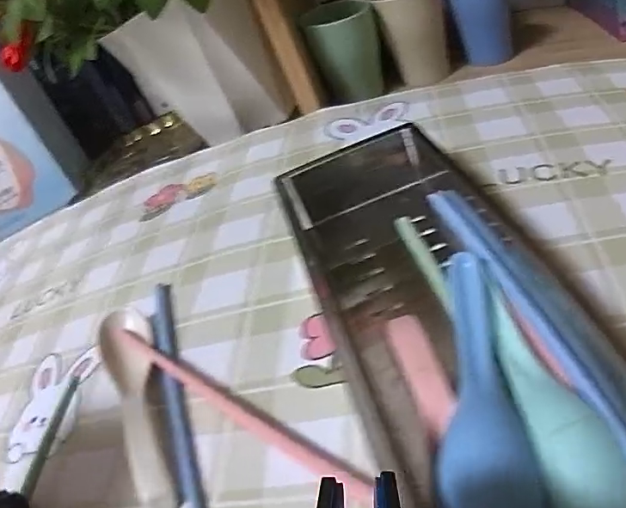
Query: Camera-to-pink spoon @ [415, 350] range, in inches? Answer in JSON.
Result: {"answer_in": 8.6}
Query: What's the additional depth of the green chopstick @ [50, 427] compared with the green spoon @ [570, 462], in inches? Answer in JSON.
Result: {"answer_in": 5.9}
Query: What is the true 3D distance from the green chopstick @ [50, 427] to the blue spoon @ [480, 436], in inches? Answer in JSON.
Result: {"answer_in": 10.5}
Query: please estimate depth for the metal tray @ [346, 212]
Give it in inches. Answer in JSON.
Result: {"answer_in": 13.7}
